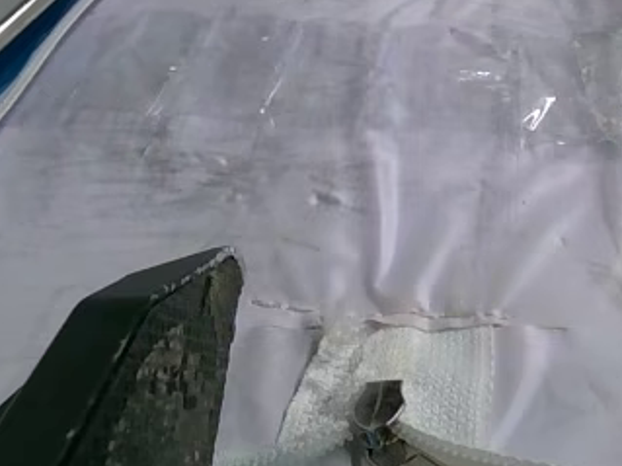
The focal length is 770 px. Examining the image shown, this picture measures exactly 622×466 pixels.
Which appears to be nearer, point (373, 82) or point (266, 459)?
point (266, 459)

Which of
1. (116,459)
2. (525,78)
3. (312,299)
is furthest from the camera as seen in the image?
(525,78)

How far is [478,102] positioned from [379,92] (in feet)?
0.060

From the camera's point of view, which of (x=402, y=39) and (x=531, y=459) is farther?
(x=402, y=39)

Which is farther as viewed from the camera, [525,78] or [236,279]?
[525,78]

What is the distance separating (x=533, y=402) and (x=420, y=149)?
0.050 metres

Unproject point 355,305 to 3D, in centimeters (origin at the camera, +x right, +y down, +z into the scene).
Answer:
(0.6, 1.0, 10.7)

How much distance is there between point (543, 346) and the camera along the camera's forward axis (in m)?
0.098

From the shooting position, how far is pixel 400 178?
0.404 feet

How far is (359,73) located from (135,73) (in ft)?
0.140

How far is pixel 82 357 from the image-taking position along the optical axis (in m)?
0.070

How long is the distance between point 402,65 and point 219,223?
0.050 metres

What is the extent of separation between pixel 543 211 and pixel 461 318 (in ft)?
0.080

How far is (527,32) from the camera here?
151 millimetres

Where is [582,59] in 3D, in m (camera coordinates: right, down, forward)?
(0.053, -0.034, 0.142)

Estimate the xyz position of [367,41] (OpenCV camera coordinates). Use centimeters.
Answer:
(1.1, -3.8, 15.2)

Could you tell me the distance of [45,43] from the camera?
6.23 inches

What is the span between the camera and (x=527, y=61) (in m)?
0.143

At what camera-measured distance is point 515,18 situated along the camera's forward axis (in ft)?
0.509

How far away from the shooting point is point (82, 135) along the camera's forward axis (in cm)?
13.8

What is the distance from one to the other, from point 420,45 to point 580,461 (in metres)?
0.091

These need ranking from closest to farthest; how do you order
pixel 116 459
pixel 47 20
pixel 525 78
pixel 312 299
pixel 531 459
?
pixel 116 459, pixel 531 459, pixel 312 299, pixel 525 78, pixel 47 20

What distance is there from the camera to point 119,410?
0.220 feet
